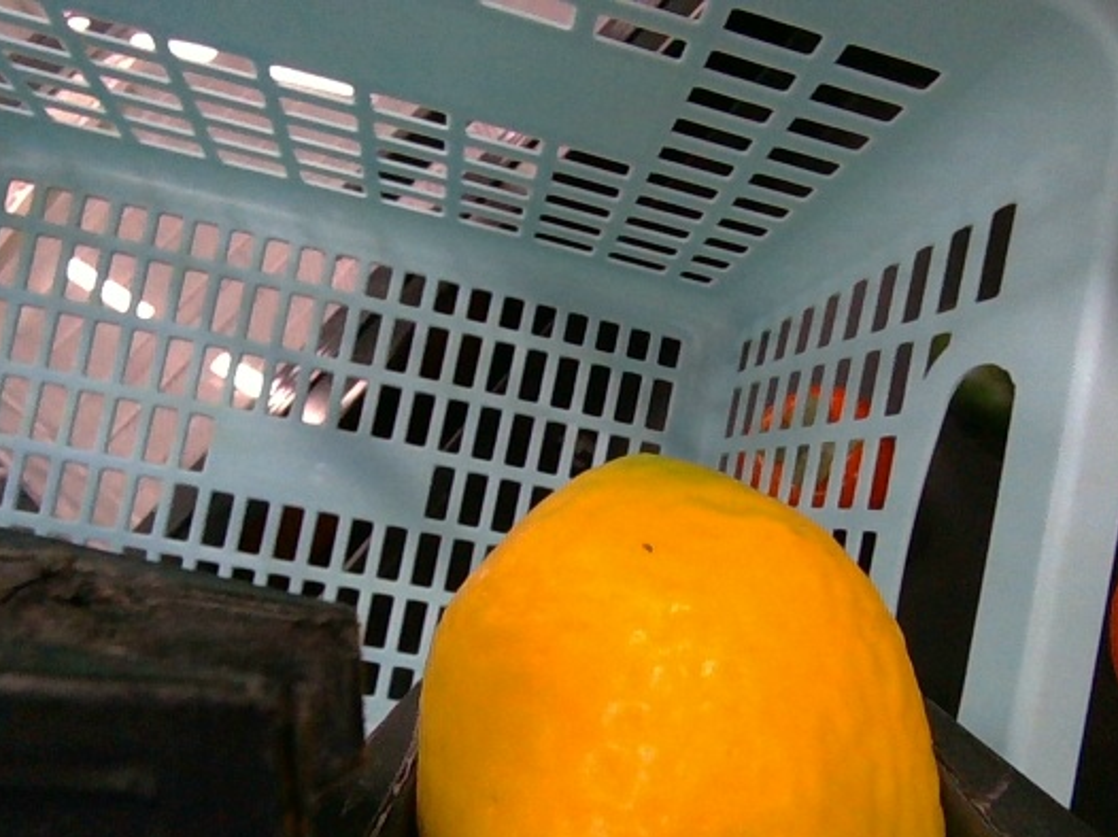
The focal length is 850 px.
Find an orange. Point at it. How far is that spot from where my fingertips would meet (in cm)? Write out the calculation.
Where the fingertips would meet: at (657, 709), depth ≈ 10.0 cm
Orange: at (679, 791), depth ≈ 6.4 cm
Ahead = object depth − fingertip depth = 6.4 − 10.0 = -3.6 cm
Right of the fingertips ≈ -0.1 cm
Down from the fingertips ≈ -0.2 cm
Straight-line distance = √(ahead² + right² + down²) = √((-3.6)² + (-0.1)² + (-0.2)²) = 3.6 cm
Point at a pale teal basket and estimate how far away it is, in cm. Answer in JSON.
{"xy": [290, 287], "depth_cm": 32.5}
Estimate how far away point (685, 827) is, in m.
0.064
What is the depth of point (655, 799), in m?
0.064
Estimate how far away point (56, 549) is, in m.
0.052
